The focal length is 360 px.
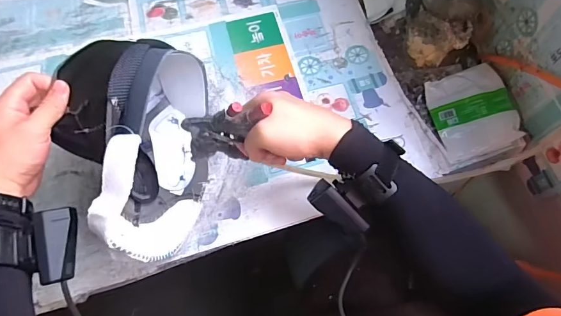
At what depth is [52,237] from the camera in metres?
0.389

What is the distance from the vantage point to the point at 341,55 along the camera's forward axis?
23.60 inches

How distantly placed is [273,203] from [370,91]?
0.777 feet

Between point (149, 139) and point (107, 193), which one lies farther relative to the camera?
point (149, 139)

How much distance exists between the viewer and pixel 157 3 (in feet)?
2.216

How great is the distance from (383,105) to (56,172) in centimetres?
48.2

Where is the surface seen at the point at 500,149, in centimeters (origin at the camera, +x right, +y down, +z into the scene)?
(33.9, -1.3, 51.5)

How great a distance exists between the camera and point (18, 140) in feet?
1.310

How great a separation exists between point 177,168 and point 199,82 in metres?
0.125

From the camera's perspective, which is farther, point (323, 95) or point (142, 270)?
point (323, 95)

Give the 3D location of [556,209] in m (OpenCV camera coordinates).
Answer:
(0.423, 0.080, 0.505)

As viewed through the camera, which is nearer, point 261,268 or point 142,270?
point 142,270

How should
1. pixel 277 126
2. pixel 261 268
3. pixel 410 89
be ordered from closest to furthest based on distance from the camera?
pixel 277 126
pixel 410 89
pixel 261 268

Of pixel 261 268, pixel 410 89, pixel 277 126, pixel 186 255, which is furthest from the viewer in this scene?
pixel 261 268

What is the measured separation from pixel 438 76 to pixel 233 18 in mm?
368

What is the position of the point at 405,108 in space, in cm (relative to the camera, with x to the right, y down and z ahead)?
(19.7, -7.8, 54.4)

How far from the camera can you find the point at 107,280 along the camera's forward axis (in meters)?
0.492

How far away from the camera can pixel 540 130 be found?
49.8cm

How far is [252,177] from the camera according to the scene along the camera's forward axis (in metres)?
0.524

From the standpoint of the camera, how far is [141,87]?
0.392 meters

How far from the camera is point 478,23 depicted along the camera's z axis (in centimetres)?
56.8

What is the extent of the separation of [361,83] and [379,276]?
1.166 feet

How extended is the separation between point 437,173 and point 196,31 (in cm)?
46.4
